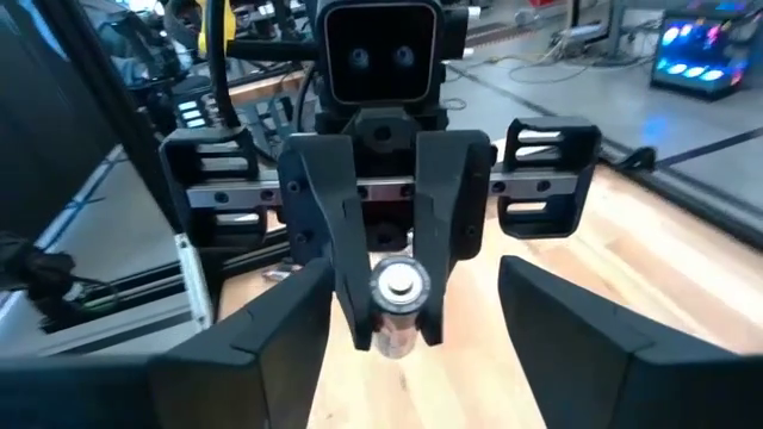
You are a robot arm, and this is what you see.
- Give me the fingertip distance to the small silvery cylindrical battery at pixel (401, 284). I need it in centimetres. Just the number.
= 2.2
